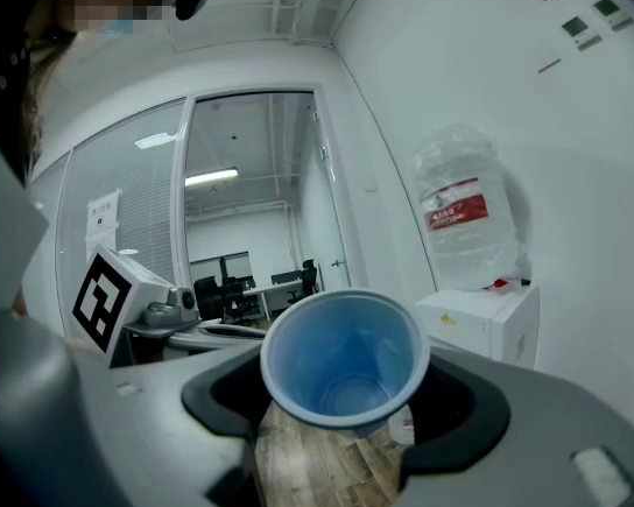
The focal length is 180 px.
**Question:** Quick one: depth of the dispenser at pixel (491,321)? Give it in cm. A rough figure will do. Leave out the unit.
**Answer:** 24

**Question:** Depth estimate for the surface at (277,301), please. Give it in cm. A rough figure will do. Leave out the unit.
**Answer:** 373

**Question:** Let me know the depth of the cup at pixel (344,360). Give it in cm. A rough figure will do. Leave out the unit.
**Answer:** 9

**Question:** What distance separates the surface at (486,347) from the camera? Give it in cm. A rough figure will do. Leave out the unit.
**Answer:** 24

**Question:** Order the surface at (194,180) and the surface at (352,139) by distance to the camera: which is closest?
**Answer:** surface at (352,139)

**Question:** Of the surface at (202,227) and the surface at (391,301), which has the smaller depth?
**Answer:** surface at (391,301)

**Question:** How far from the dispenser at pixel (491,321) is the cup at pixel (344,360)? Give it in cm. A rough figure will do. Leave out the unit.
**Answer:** 37

